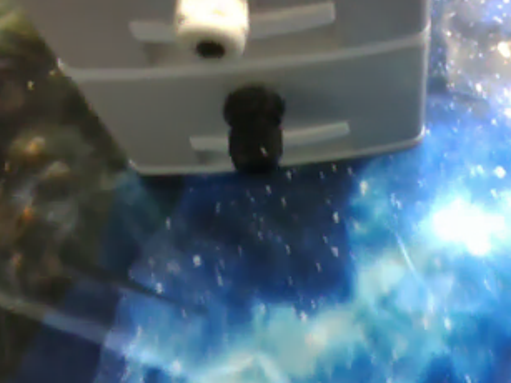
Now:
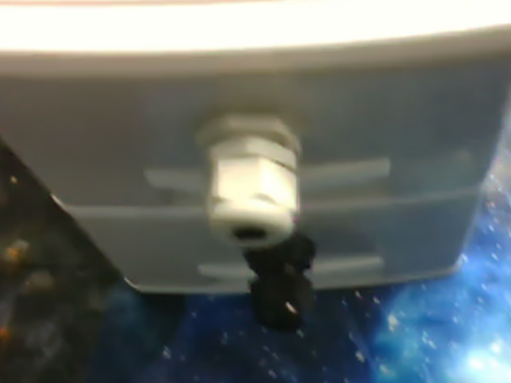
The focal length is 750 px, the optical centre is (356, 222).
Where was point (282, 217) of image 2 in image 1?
[236, 33]
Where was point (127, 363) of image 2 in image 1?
[134, 232]
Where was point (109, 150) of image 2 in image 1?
[97, 0]
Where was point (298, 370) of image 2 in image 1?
[283, 231]
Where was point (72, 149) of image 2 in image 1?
out of view
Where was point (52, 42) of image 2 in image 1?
out of view
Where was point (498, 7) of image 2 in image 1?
out of view
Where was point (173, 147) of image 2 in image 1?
out of view
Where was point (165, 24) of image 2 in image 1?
out of view
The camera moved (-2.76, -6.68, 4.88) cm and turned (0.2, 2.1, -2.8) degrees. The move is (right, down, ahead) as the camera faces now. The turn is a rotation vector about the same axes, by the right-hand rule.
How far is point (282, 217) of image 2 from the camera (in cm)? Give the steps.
Match in image 1: (236, 33)
Lens distortion: small
With the camera's turn undone = (236, 33) rotated by (-0.2, -2.1, 2.8) degrees = (217, 28)
Disparity in y = 28 - 217 = -189 px
Pixels from centre = 28 - 222 = -194 px
Depth = (focal length * move down - pixels from centre * move ahead) / disparity = (750 * (-6.68) - (-194) * 4.88) / (-189) = (-5010 - (-946.72)) / (-189) = -4063.28 / (-189) = 21.5 cm
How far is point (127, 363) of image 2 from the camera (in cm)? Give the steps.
Match in image 1: (134, 232)
Lens distortion: small
With the camera's turn undone = (134, 232) rotated by (-0.2, -2.1, 2.8) degrees = (103, 223)
Disparity in y = 223 - 363 = -140 px
Pixels from centre = 223 - 222 = 1 px
Depth = (focal length * move down - pixels from centre * move ahead) / disparity = (750 * (-6.68) - 1 * 4.88) / (-140) = (-5010 - 4.88) / (-140) = -5014.88 / (-140) = 35.8 cm
